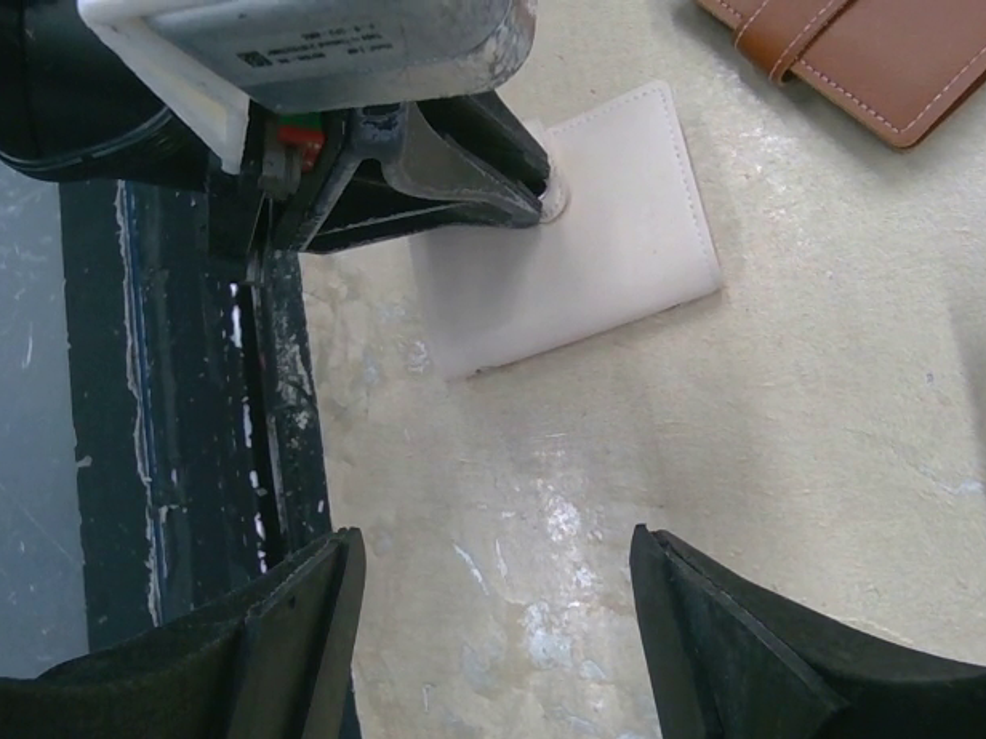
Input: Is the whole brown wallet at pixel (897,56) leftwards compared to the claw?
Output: No
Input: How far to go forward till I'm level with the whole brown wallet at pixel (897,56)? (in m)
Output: The whole brown wallet at pixel (897,56) is 0.121 meters ahead.
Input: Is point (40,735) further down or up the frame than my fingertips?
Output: Point (40,735) is further down in the frame.
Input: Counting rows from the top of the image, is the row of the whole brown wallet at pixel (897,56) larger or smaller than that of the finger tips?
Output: The row number is smaller for the whole brown wallet at pixel (897,56).
